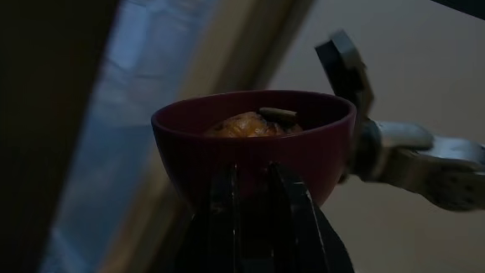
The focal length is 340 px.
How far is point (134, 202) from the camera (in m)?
0.39
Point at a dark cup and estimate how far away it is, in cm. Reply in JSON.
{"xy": [315, 152], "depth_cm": 11.8}
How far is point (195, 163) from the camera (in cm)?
12.2
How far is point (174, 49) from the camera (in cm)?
32.4
